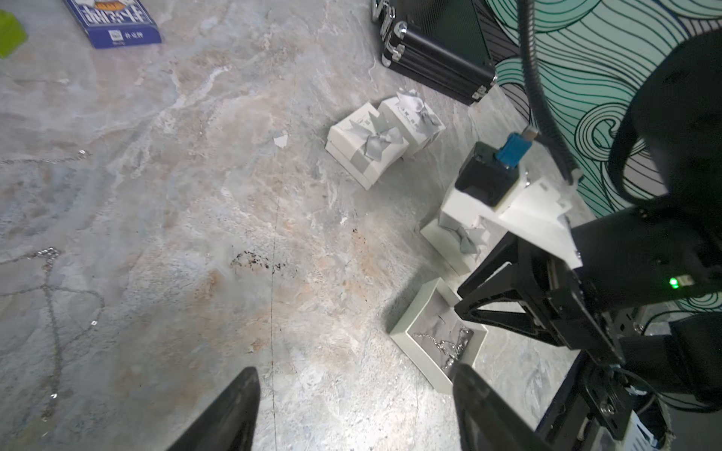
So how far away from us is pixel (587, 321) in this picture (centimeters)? 15.3 centimeters
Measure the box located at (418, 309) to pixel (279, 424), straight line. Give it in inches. 5.8 inches
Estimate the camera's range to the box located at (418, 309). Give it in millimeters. 251 millimeters
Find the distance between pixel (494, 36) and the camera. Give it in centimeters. 61.5 centimeters
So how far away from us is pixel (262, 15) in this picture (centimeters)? 36.3 centimeters
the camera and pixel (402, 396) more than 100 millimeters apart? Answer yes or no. yes
